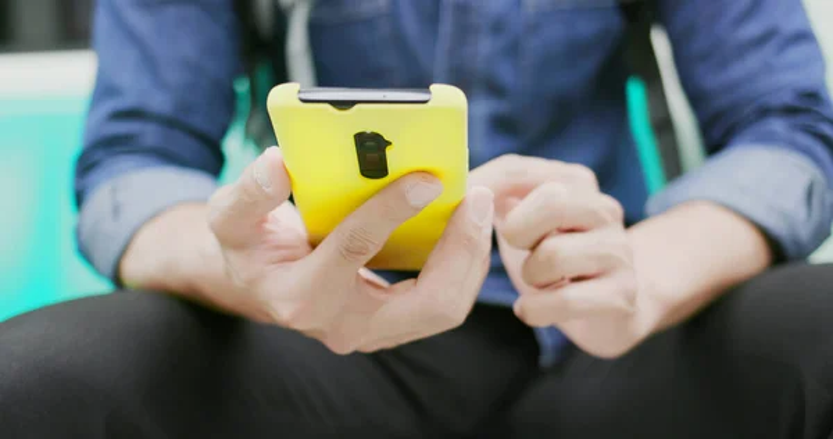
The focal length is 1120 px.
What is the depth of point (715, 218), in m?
0.62
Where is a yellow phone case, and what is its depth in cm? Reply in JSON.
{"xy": [343, 177], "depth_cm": 48.0}
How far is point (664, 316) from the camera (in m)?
0.59
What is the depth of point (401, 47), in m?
0.69
